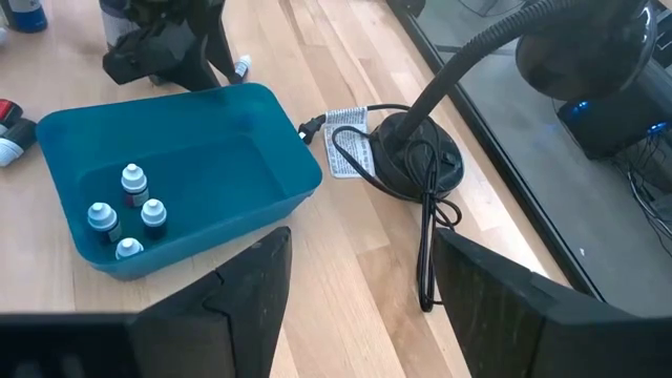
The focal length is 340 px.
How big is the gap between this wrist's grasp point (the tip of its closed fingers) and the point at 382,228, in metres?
0.277

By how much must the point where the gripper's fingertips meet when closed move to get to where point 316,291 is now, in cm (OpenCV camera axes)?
(-2.8, 7.7, 20.7)

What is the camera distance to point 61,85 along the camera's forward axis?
1.072 feet

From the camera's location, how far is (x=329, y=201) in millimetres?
375

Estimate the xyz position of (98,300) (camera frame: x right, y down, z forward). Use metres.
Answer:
(-0.177, 0.083, 0.251)

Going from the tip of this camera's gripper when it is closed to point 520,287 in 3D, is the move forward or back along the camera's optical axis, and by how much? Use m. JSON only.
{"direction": "back", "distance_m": 0.043}

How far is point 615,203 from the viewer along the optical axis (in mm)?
2349

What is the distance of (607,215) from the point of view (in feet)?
7.311

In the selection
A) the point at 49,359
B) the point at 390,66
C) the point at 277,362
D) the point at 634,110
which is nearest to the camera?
the point at 49,359

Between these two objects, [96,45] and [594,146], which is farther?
[594,146]

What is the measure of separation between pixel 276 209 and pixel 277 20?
1.125 feet

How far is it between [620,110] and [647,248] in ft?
3.037

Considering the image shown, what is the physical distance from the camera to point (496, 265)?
0.076 metres

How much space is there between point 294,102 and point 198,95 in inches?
5.71

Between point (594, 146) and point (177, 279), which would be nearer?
point (177, 279)

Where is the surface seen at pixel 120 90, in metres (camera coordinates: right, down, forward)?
(-0.222, -0.101, 0.347)

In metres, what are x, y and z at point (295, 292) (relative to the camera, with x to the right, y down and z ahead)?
(-0.036, 0.094, 0.309)

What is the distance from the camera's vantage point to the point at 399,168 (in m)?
0.402

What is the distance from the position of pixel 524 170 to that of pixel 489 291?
2.371 metres

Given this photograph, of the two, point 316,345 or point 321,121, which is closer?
point 316,345

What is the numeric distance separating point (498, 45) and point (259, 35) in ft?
1.026

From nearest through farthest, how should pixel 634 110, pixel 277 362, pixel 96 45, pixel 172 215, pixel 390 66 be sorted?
pixel 277 362, pixel 172 215, pixel 96 45, pixel 390 66, pixel 634 110

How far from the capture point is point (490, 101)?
2422 millimetres

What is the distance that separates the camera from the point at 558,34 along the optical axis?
35.0 centimetres

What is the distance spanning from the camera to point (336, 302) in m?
0.318

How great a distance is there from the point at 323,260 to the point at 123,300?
0.557 feet

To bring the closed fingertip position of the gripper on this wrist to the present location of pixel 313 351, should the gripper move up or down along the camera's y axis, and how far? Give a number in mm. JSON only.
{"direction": "down", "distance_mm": 119}
